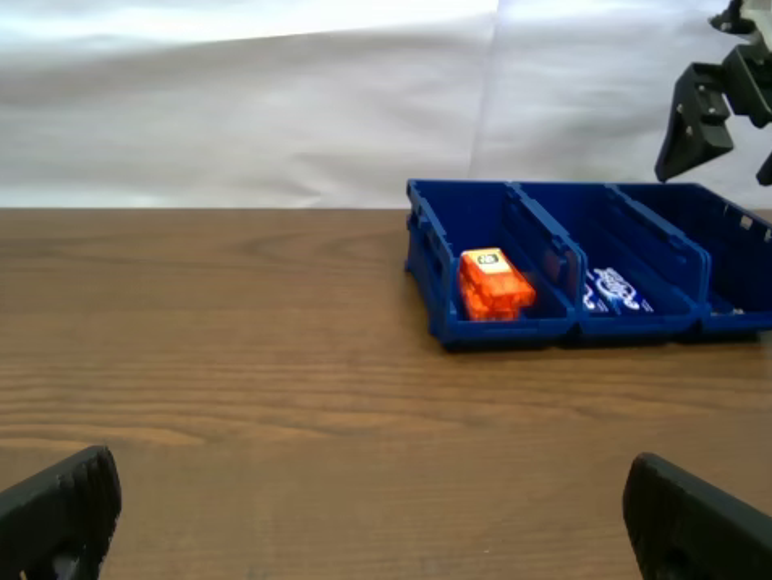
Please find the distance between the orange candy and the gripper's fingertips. Something like 32.0 cm.
